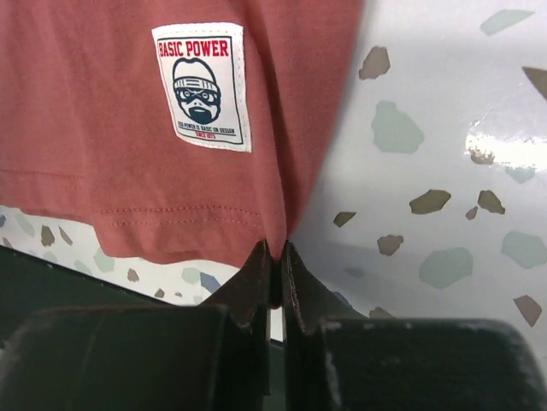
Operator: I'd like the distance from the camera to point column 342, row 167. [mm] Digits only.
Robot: 126
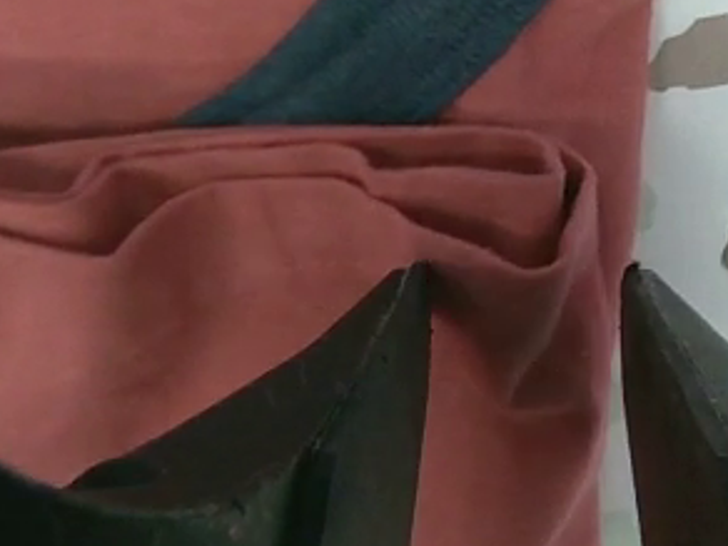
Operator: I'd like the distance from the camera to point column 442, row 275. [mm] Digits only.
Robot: 152
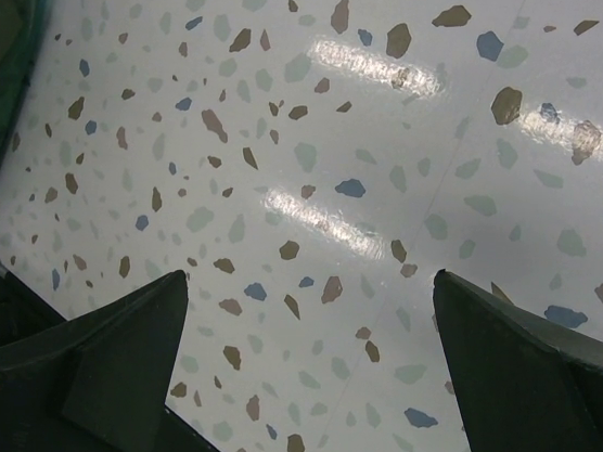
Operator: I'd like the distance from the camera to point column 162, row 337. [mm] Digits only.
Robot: 124
